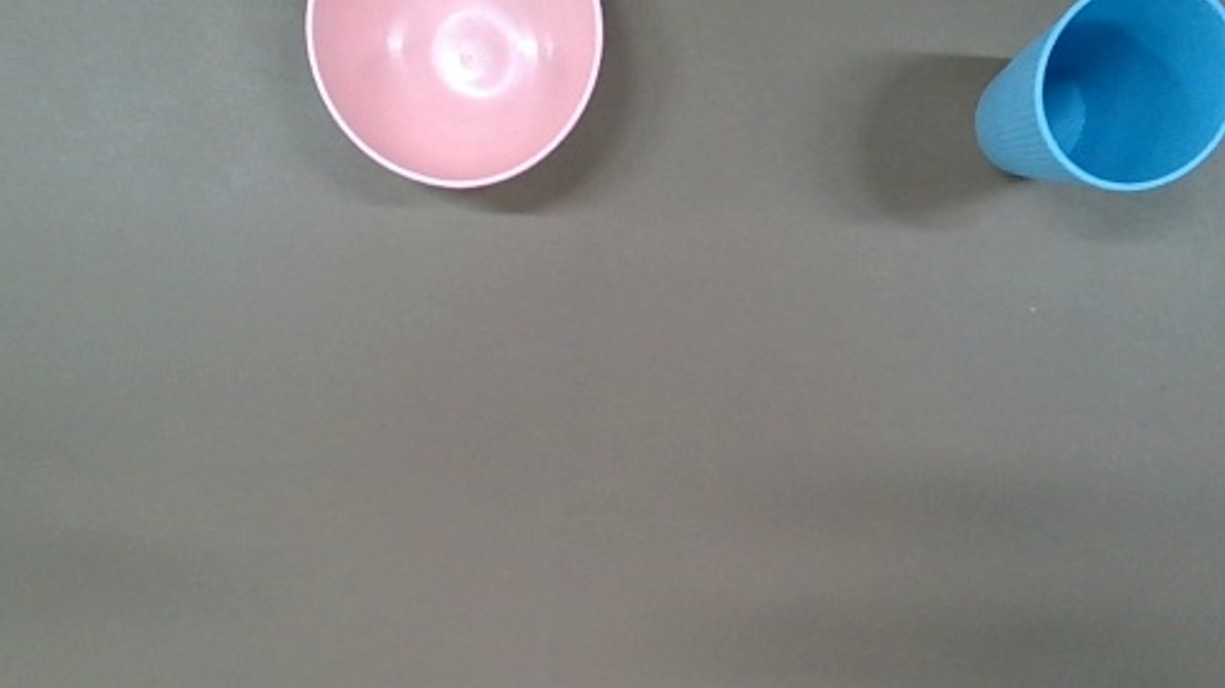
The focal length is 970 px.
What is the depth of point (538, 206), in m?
0.50
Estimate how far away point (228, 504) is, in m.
0.54
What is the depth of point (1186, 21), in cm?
39.4
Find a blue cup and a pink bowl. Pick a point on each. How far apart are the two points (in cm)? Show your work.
Blue cup: pixel (1118, 101), depth: about 45.4 cm
Pink bowl: pixel (456, 23), depth: about 47.5 cm
Gap across the image: about 32.0 cm
Depth gap = 47.5 - 45.4 = 2.1 cm
Total distance = sqrt(gap across the image^2 + depth gap^2) = sqrt(32.0^2 + 2.1^2) = 32.1 cm
